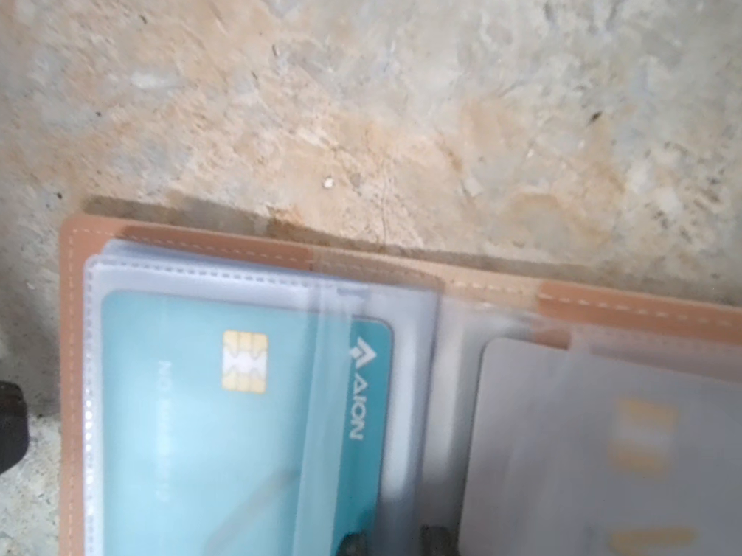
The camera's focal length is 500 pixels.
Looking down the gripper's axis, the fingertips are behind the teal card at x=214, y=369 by 22 mm.
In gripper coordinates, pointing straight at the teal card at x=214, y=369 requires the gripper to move up.
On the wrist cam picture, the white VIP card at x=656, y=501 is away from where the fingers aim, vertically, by 10 mm up.
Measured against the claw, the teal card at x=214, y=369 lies left.
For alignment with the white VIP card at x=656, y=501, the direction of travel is right.
